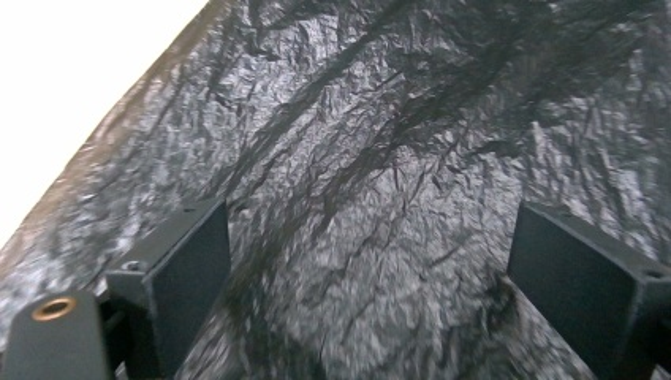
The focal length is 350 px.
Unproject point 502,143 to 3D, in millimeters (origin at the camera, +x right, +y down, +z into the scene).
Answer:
(70, -19, 144)

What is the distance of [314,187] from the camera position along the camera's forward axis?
0.478ft

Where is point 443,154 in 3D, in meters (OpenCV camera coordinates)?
(0.046, -0.015, 0.145)

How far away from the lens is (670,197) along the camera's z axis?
0.120 m

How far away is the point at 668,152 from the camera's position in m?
0.135

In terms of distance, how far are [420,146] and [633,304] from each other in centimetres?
9.9

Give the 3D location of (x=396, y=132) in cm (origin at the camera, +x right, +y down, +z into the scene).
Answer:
(2.8, -2.6, 15.9)

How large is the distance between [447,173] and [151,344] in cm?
11.5

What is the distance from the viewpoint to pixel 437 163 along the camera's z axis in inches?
5.61

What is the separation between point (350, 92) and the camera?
0.168 metres

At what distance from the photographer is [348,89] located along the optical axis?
0.169 m

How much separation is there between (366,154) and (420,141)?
0.080ft

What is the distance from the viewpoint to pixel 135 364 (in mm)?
64

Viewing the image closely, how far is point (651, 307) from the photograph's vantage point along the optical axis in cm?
6.1

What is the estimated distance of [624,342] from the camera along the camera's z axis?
0.209 ft
